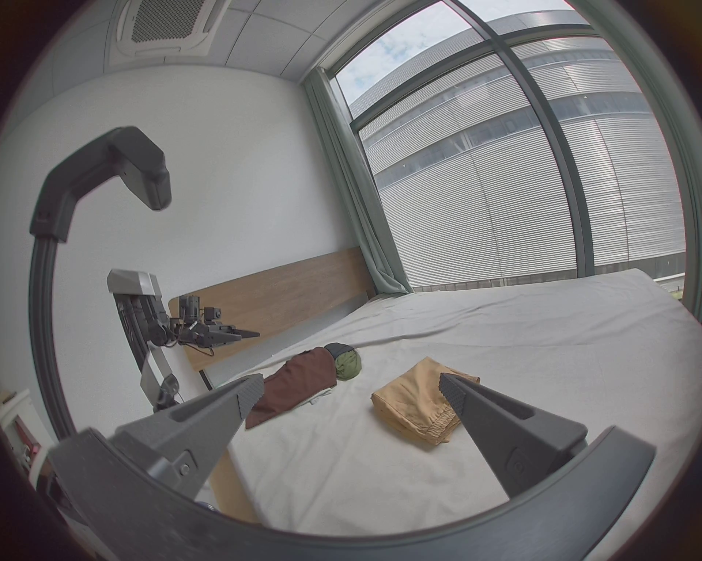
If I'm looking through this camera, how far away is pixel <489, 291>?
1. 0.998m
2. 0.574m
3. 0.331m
1.
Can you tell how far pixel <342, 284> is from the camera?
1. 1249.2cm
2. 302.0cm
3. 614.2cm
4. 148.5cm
4.
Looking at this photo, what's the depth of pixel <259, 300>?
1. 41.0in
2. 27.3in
1.
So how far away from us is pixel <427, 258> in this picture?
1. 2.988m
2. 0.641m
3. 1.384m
3.
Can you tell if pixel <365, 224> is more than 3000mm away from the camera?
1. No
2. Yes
1.
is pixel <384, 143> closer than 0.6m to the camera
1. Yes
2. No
2.
